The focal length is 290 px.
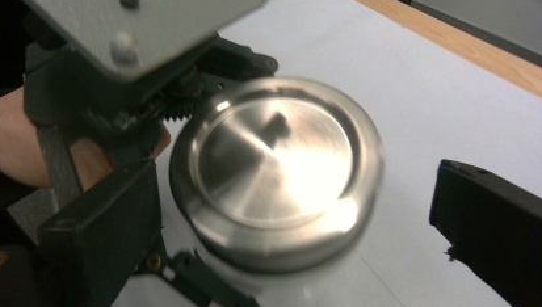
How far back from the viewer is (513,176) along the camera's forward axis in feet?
0.879

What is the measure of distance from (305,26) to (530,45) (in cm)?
158.3

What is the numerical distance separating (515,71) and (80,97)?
51.0 centimetres

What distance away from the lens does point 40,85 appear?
0.095 m

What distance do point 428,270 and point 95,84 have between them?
0.246 m

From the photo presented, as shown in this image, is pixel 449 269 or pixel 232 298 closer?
pixel 232 298

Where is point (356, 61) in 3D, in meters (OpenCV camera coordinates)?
(0.113, -0.123, 0.378)

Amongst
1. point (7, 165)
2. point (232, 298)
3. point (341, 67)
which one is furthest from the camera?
point (341, 67)

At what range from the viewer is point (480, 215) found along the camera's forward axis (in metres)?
0.076

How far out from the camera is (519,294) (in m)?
0.068

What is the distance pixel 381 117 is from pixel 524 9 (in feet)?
5.307

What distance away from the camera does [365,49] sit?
39.4cm

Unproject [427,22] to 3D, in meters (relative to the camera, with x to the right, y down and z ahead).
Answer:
(0.262, -0.219, 0.477)

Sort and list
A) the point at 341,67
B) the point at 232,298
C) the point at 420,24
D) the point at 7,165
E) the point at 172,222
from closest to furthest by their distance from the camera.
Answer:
the point at 232,298, the point at 7,165, the point at 172,222, the point at 341,67, the point at 420,24

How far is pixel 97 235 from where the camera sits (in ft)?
0.197

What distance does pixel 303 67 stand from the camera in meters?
0.369

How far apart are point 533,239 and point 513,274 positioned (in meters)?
0.011

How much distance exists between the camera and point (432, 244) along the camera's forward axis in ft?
0.755

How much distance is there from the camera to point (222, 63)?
14.2 centimetres

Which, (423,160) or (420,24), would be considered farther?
(420,24)

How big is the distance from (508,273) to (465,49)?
0.467 metres

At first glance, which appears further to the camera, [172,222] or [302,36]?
[302,36]

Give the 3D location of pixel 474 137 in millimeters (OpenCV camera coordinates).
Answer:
(213, -17, 298)
